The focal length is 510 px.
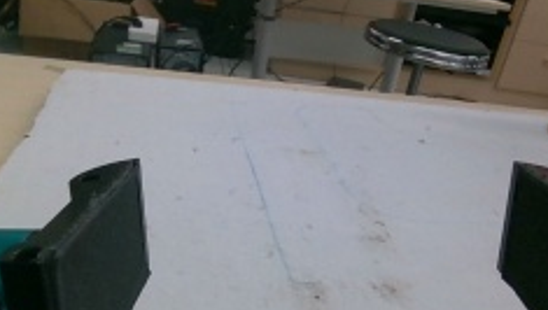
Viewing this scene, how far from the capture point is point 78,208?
7.7 centimetres

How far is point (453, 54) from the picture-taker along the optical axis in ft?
3.939

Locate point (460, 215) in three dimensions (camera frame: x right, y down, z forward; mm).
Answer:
(109, 36, 295)

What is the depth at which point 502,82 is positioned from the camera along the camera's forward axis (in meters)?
2.799

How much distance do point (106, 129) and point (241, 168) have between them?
0.089 m

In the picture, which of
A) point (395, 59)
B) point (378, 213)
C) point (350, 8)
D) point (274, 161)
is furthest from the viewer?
point (350, 8)

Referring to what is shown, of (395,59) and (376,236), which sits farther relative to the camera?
(395,59)

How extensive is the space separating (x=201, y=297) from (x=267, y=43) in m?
1.720

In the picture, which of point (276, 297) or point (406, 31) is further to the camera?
point (406, 31)

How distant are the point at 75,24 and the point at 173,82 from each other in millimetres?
2029

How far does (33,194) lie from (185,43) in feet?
5.146

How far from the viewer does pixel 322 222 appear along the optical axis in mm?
259

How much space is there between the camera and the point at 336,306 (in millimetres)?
202

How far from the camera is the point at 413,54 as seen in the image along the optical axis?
3.988ft

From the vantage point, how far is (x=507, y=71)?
2.776m

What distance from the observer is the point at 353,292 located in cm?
21.2

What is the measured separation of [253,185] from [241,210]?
0.030 meters

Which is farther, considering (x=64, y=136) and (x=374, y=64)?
(x=374, y=64)

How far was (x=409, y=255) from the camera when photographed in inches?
9.70

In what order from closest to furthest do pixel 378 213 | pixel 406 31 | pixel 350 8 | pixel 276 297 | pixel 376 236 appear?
1. pixel 276 297
2. pixel 376 236
3. pixel 378 213
4. pixel 406 31
5. pixel 350 8

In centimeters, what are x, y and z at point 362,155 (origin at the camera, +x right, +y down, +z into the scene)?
(6.1, 0.0, 35.1)

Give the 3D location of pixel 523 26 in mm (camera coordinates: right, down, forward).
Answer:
(1320, -679, 2679)

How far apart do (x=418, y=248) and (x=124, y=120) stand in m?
0.198
